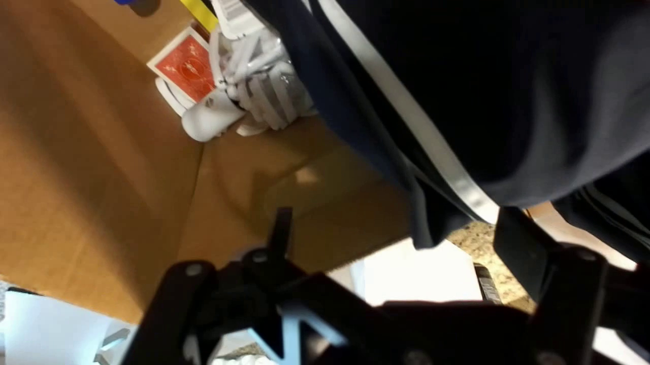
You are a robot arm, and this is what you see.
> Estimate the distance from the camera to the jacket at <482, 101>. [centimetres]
16.8
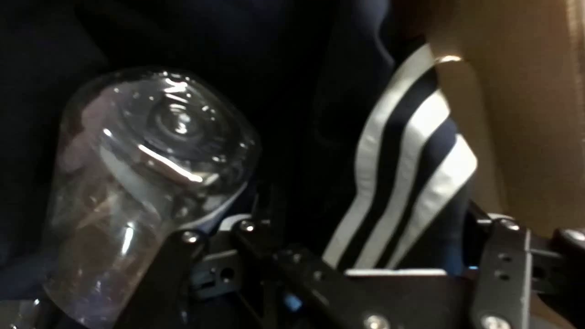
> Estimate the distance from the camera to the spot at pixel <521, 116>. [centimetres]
15.6
